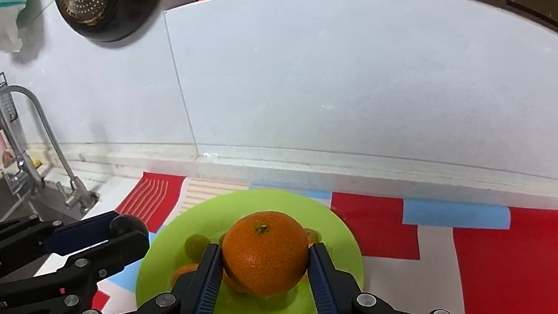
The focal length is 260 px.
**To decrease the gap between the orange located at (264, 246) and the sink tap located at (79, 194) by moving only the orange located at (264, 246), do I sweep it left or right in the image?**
Left

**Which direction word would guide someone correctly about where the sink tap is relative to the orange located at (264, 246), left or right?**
Left

